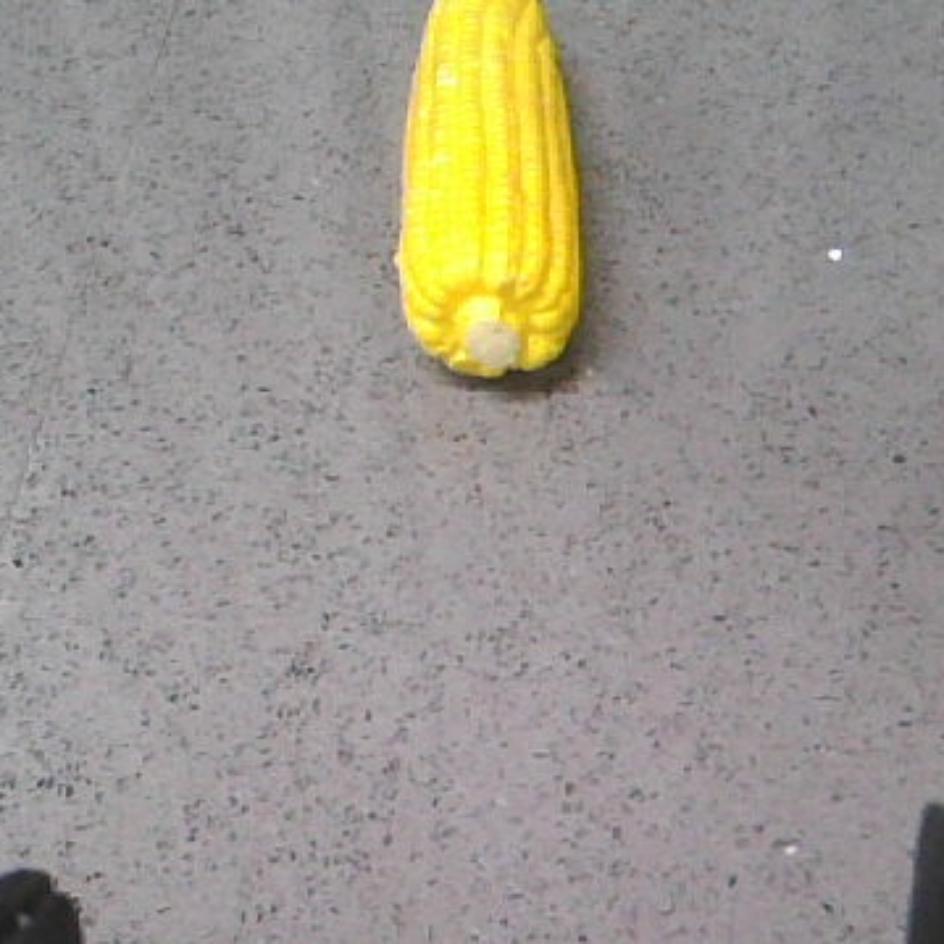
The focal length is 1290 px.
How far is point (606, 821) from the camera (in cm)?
29.2
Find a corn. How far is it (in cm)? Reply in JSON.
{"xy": [490, 237], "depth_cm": 33.9}
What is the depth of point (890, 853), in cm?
28.7
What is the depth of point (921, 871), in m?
0.12
